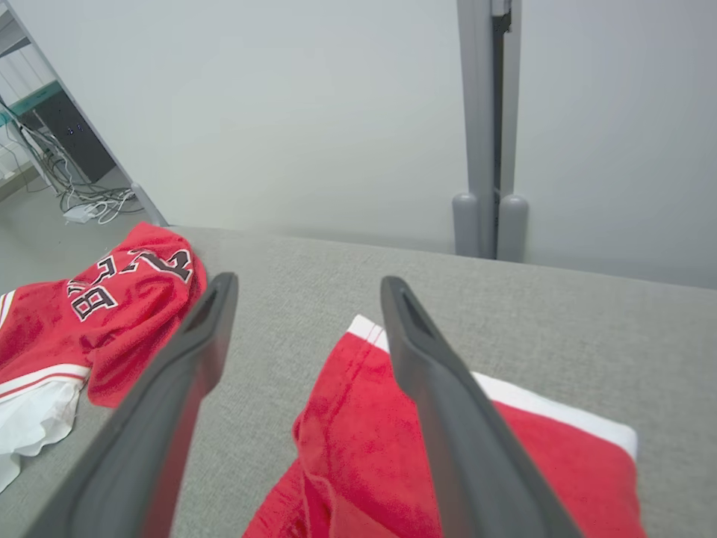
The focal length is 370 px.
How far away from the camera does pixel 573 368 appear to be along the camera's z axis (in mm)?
246

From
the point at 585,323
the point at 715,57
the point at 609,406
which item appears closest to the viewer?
the point at 609,406

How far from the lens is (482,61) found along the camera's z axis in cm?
46.9

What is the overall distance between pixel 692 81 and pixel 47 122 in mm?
2364

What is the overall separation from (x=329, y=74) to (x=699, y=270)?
59.1 centimetres

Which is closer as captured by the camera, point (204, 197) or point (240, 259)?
point (240, 259)

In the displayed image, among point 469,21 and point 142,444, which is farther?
point 469,21

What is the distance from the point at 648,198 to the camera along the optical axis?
19.78 inches

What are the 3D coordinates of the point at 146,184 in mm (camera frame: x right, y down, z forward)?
(-638, -257, 1029)

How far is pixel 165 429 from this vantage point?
0.061 meters

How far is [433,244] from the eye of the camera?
2.361ft

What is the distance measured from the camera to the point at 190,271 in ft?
1.247

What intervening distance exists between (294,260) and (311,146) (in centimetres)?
34.5

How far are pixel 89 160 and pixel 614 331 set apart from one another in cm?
238.2

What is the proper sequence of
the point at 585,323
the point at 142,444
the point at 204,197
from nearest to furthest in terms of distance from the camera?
the point at 142,444
the point at 585,323
the point at 204,197

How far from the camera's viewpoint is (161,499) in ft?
0.185

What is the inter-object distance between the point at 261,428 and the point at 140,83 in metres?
0.821

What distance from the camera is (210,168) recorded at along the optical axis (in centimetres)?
84.4

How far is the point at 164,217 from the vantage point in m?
1.118

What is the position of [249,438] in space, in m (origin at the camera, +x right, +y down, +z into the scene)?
(-0.076, 0.119, 0.247)

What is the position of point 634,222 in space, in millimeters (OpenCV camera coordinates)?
(371, -63, 531)

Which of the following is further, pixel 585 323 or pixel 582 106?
pixel 582 106

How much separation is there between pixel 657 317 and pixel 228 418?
310 mm
